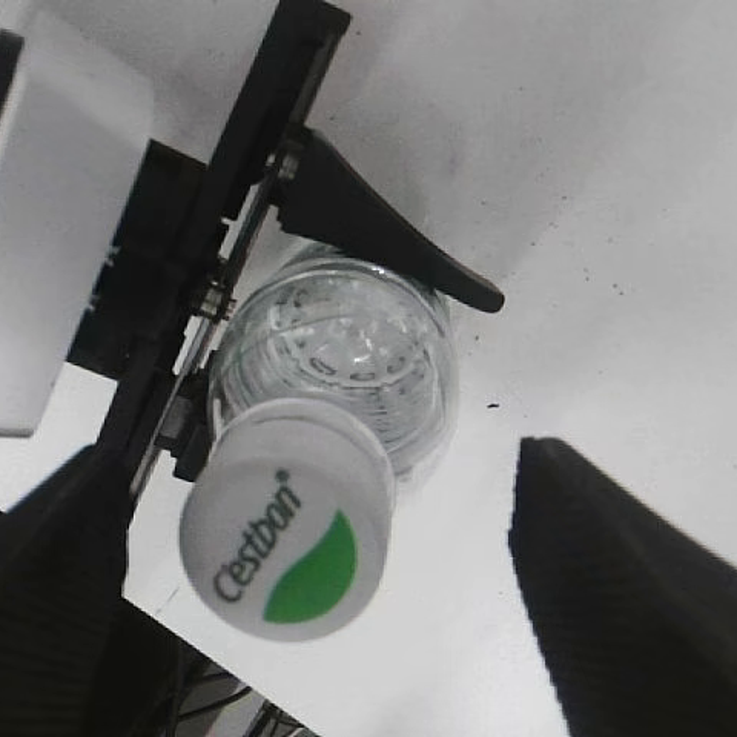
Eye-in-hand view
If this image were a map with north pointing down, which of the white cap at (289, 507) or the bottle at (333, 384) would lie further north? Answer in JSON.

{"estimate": "the white cap"}

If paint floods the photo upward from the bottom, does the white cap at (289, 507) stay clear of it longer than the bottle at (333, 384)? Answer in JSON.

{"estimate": "no"}

